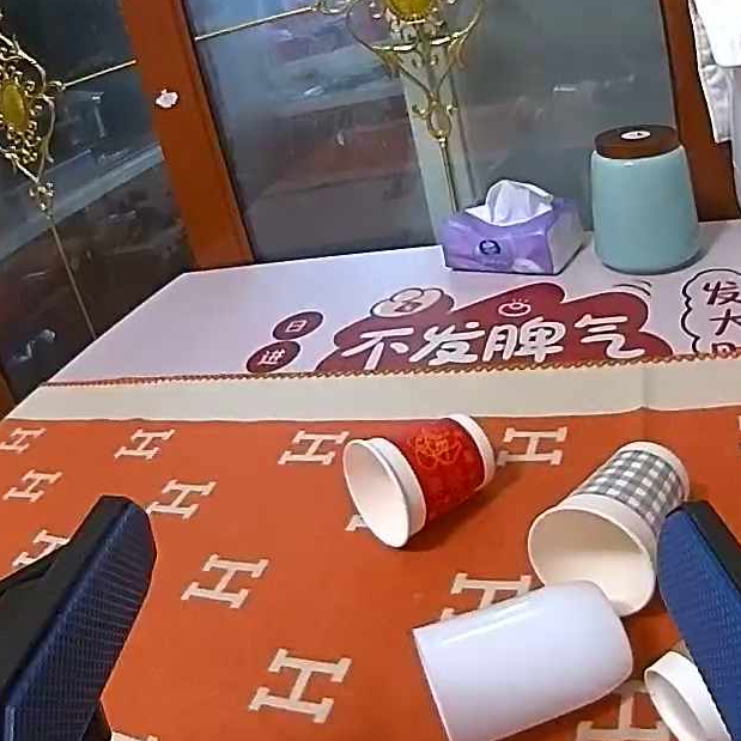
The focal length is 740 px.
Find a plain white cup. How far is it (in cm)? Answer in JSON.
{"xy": [508, 668], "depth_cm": 30.2}
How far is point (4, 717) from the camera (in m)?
0.065
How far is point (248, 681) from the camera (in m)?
0.381
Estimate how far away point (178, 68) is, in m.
0.949
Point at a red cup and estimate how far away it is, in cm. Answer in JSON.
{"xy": [408, 479], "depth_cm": 43.9}
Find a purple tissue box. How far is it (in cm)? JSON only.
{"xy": [535, 247], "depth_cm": 79.6}
